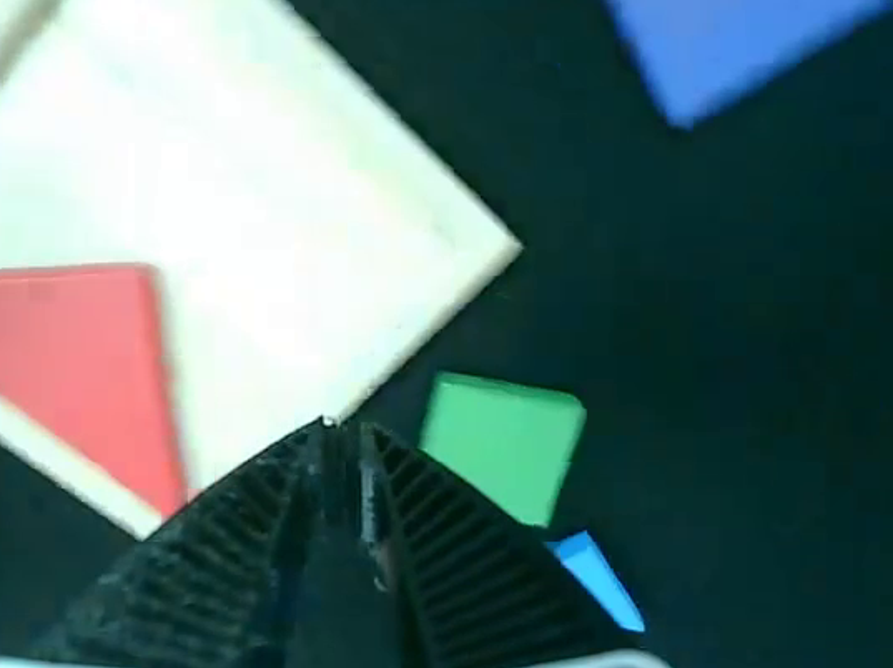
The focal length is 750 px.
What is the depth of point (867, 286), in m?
0.185
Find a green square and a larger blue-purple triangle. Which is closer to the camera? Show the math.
Green square: pixel (501, 439), depth ≈ 18.9 cm
Larger blue-purple triangle: pixel (725, 25), depth ≈ 15.7 cm
Depths: 15.7 < 18.9
Answer: larger blue-purple triangle
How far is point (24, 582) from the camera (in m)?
0.211
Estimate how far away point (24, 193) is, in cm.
17.5
